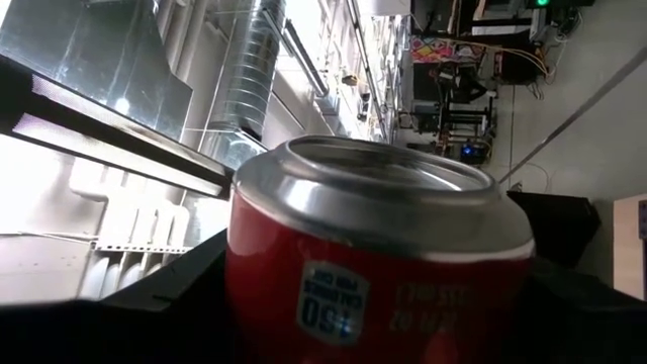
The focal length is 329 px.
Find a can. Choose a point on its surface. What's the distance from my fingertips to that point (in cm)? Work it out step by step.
Where the fingertips would meet: pixel (353, 237), depth ≈ 10.9 cm
Can: pixel (374, 187), depth ≈ 6.6 cm
Ahead = object depth - fingertip depth = 6.6 - 10.9 = -4.3 cm
Right of the fingertips ≈ 0.0 cm
Down from the fingertips ≈ -1.7 cm
Total distance = √(ahead² + right² + down²) = √((-4.3)² + 0.0² + (-1.7)²) = 4.6 cm
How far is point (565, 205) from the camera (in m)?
2.29
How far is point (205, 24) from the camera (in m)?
2.58
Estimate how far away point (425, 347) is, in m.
0.06
